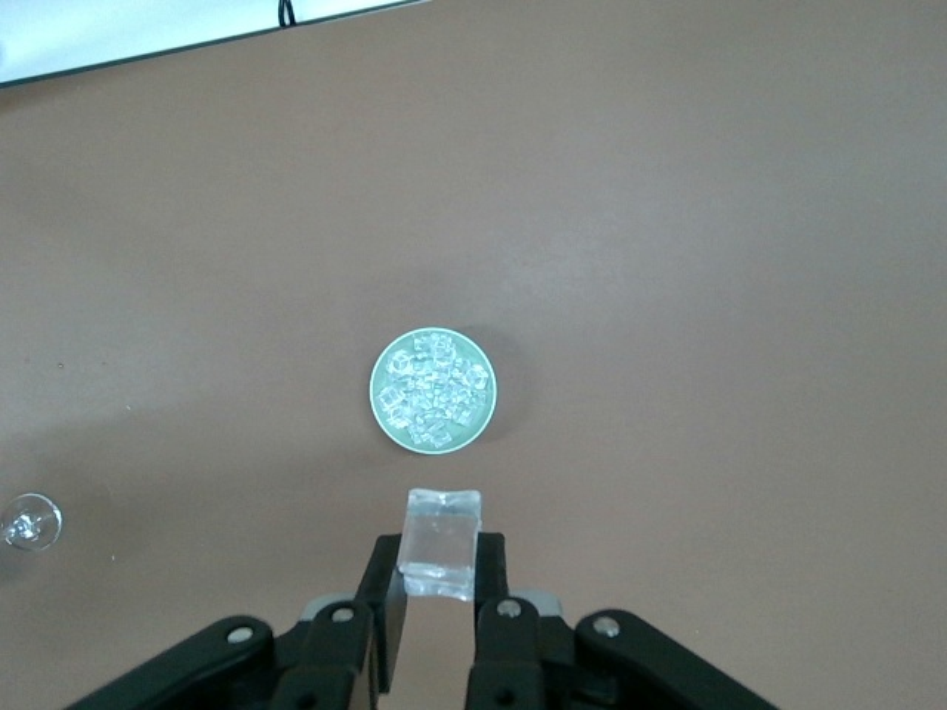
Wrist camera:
**How far off is the green bowl from whoever took this picture? No need to be exact.**
It's roughly 24 in from the lens.

**Exceeds 2 in in width: the ice @ <441, 518>? True or false?**
false

